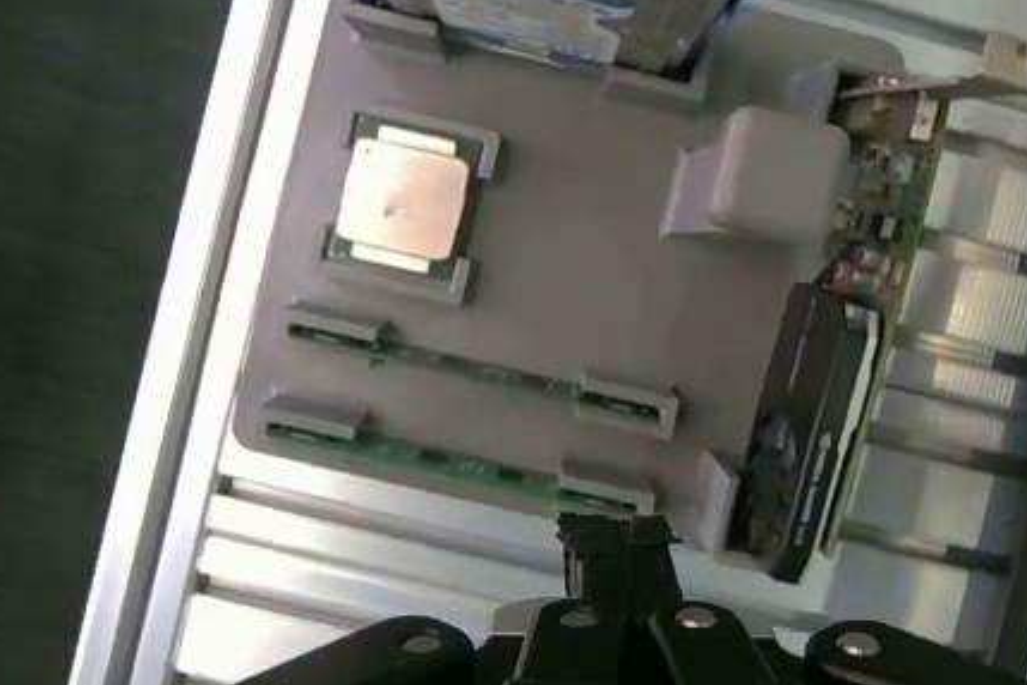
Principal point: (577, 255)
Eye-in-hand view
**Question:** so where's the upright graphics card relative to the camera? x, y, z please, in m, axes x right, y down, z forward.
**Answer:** [0.072, 0.049, 0.295]

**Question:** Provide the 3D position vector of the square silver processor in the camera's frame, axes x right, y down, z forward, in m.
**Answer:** [-0.062, -0.019, 0.341]

